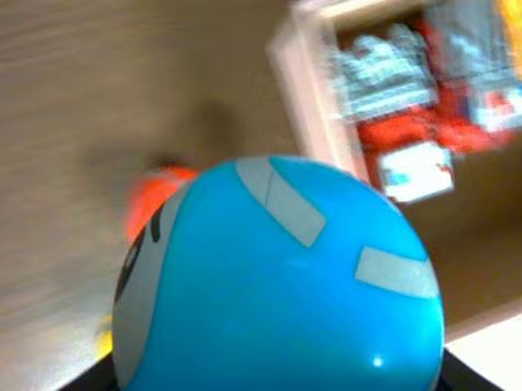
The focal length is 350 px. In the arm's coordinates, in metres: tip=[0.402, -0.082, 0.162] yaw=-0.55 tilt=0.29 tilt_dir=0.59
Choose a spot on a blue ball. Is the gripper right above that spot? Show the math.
Blue ball: at (278, 294)
Where the gripper would land: (251, 198)
Gap right in the picture ≈ -0.003 m
Gap up in the picture ≈ 0.025 m (as if seen from straight overhead; perspective puts the point's pixel below the landing spot)
Picture right, in the arm's axes = (cos(yaw), sin(yaw)) = (cos(-0.55), sin(-0.55)) = (0.853, -0.523)
Picture up, in the arm's axes = (-sin(yaw), cos(yaw)) = (0.523, 0.853)
Move = gap right × picture right + gap up × picture up = -0.003 × (0.853, -0.523) + 0.025 × (0.523, 0.853) = (0.011, 0.023) m
Goal = tip + move = (0.402, -0.082) + (0.011, 0.023) = (0.413, -0.059) m
Distance to move = √(0.011² + 0.023²) = 0.025 m
Lined up (within 0.02 m)? 0.025 ≥ 0.02, so no
